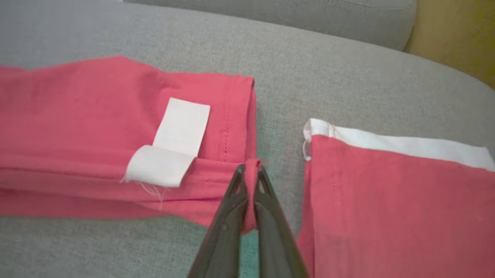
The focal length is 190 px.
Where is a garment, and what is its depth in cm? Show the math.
Pixel: (83, 107)
Endpoints: (123, 217), (131, 60)
Size in pixels = √((131 - 123)² + (217 - 60)²) = 157 px
Physical size ≈ 11.3 cm
Distance from the camera = focal length × physical size / size in pixels = 190 × 11.3 / 157 = 13.7 cm
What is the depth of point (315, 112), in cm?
16.9
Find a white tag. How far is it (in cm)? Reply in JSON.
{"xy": [160, 161], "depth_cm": 10.2}
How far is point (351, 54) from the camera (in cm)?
21.2
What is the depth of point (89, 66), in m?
0.14
